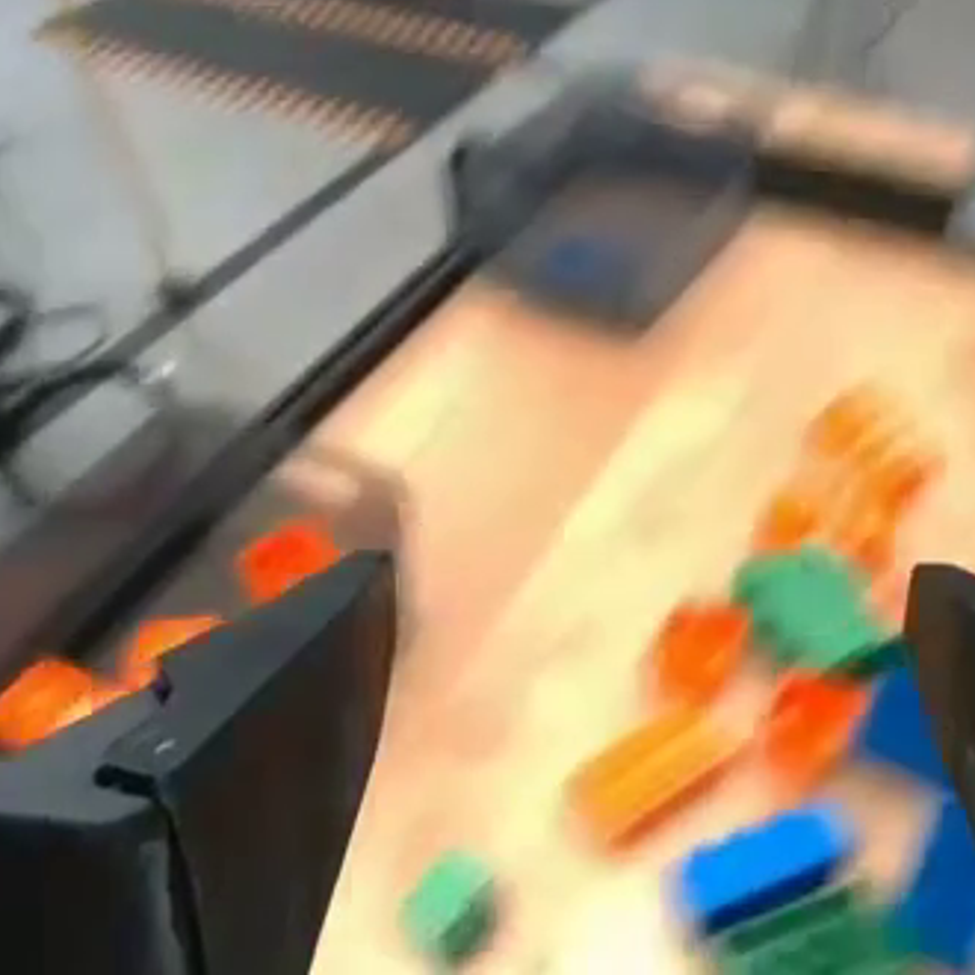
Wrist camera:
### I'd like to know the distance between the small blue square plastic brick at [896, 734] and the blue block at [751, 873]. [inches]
Approximately 3.6 inches.

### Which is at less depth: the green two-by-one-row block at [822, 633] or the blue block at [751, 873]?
The blue block.

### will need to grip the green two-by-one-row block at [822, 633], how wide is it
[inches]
Approximately 2.1 inches.

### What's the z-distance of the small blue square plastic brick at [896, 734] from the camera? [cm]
Approximately 39.1 centimetres.

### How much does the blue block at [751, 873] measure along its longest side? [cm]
Approximately 6.8 centimetres.

